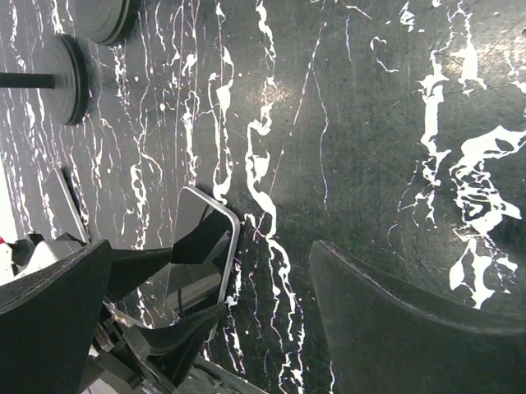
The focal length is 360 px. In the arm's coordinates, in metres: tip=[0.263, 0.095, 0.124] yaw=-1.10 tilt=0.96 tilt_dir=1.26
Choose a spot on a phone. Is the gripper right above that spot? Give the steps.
Phone: at (207, 225)
Spot straight below the gripper: (339, 201)
Error right in the picture ≈ -0.118 m
Error up in the picture ≈ -0.042 m
Picture right, in the arm's axes = (cos(yaw), sin(yaw)) = (cos(-1.10), sin(-1.10)) = (0.454, -0.891)
Picture up, in the arm's axes = (-sin(yaw), cos(yaw)) = (0.891, 0.454)
Move = error right × picture right + error up × picture up = -0.118 × (0.454, -0.891) + (-0.042) × (0.891, 0.454) = (-0.091, 0.086) m
New position = tip + move = (0.263, 0.095) + (-0.091, 0.086) = (0.172, 0.181) m
Length of the move = √((-0.091)² + 0.086²) = 0.125 m
Lined up (within 0.02 m)? 0.125 ≥ 0.02, so no
